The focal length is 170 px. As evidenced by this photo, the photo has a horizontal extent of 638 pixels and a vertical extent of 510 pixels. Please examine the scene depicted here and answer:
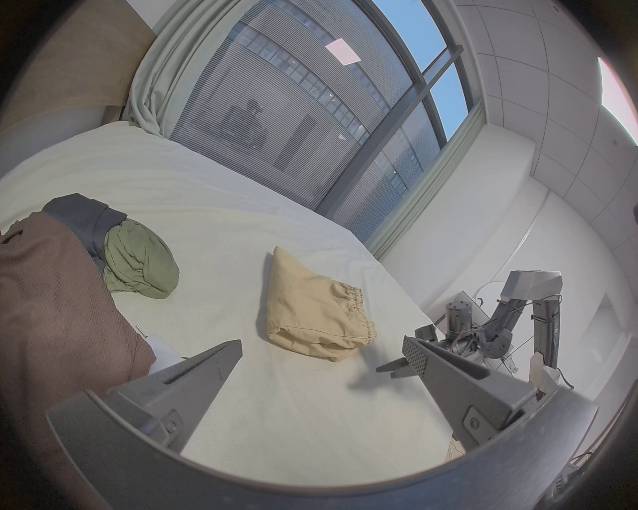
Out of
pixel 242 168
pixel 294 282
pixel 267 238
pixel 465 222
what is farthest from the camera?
pixel 465 222

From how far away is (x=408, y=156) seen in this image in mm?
1547

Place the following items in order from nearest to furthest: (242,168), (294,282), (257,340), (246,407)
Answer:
(246,407) → (257,340) → (294,282) → (242,168)

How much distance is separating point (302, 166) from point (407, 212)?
1.279 meters

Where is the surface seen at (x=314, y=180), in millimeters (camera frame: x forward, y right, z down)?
(1399, -33, -648)

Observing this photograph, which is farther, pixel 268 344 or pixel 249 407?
pixel 268 344

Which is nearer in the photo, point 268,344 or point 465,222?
point 268,344

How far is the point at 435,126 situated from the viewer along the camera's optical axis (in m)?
1.430

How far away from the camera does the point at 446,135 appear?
1529 mm

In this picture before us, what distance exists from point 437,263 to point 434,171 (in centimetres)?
108.6

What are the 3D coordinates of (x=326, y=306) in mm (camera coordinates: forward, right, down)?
(335, 15, 99)

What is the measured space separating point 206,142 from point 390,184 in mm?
1693

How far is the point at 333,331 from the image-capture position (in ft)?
0.972

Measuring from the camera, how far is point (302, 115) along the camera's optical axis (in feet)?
3.225

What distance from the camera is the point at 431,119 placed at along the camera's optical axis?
138.0cm

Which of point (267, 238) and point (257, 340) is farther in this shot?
point (267, 238)

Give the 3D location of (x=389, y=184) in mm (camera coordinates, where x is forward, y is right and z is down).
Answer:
(1682, 756, -765)

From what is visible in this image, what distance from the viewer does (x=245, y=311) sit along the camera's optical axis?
0.264 metres

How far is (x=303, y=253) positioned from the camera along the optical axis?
1.903 feet

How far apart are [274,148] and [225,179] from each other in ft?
1.861

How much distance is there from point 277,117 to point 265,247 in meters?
1.014

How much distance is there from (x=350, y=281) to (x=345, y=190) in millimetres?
1035

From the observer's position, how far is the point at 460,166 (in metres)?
1.680
